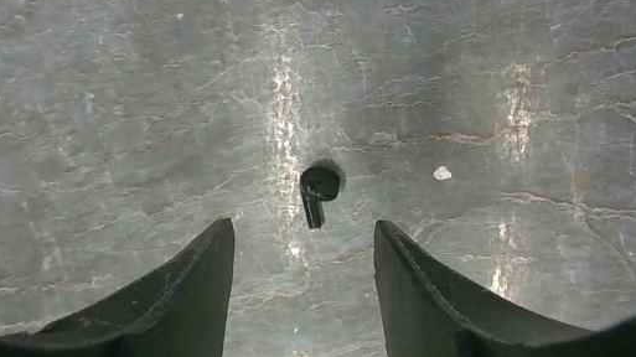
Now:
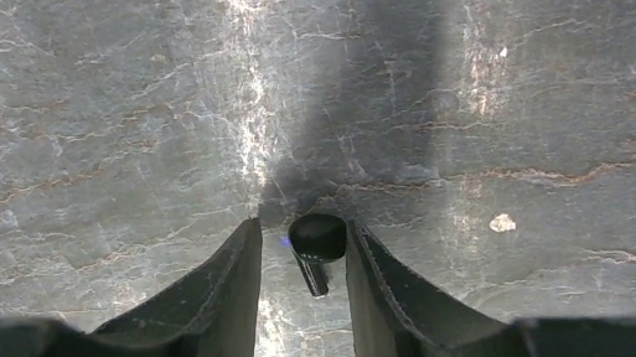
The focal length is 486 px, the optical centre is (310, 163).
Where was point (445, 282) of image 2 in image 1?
[406, 219]
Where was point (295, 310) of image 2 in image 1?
[301, 245]
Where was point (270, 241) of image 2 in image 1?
[284, 190]
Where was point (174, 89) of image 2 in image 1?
[224, 83]
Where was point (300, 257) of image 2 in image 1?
[304, 198]
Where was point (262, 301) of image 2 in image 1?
[278, 238]
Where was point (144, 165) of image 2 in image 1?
[202, 136]
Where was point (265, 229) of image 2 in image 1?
[281, 182]
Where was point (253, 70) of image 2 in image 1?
[275, 69]
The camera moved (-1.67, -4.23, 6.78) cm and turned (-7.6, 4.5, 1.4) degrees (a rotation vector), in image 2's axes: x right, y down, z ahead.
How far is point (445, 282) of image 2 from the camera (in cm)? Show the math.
Match in image 1: (406, 219)
Lens distortion: small
With the camera's turn undone = (406, 219) rotated by (7.6, -4.5, -1.4) degrees = (367, 152)
Parallax in y = 152 - 282 = -130 px
Pixels from centre = 152 - 163 = -11 px
Depth = (focal length * move down - pixels from centre * move ahead) / parallax = (486 * (-4.23) - (-11) * 6.78) / (-130) = (-2055.78 - (-74.58)) / (-130) = -1981.2 / (-130) = 15.2 cm
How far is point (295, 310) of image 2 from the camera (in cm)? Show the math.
Match in image 1: (301, 245)
Lens distortion: small
With the camera's turn undone = (301, 245) rotated by (7.6, -4.5, -1.4) degrees = (264, 181)
Parallax in y = 181 - 310 = -129 px
Pixels from centre = 181 - 163 = 18 px
Depth = (focal length * move down - pixels from centre * move ahead) / parallax = (486 * (-4.23) - 18 * 6.78) / (-129) = (-2055.78 - 122.04) / (-129) = -2177.82 / (-129) = 16.9 cm
